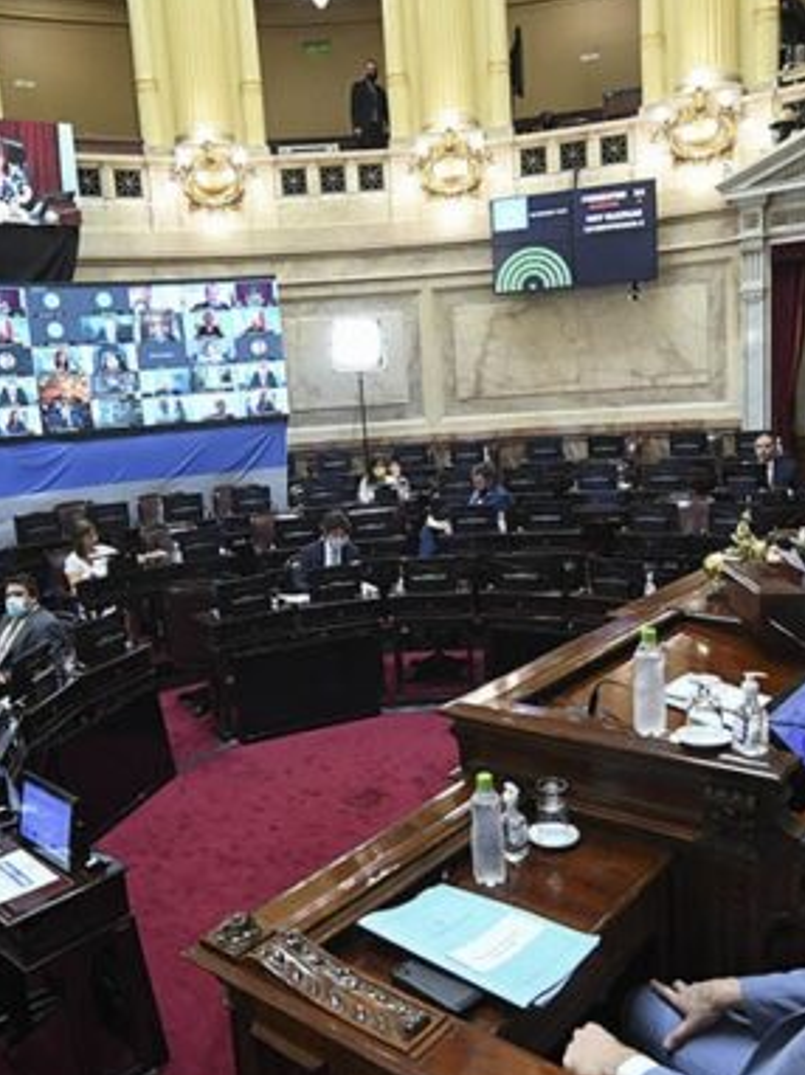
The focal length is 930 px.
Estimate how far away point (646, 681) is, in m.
2.770
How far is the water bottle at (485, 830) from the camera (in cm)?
235.0
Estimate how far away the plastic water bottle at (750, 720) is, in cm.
254.7
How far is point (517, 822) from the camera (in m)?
2.482
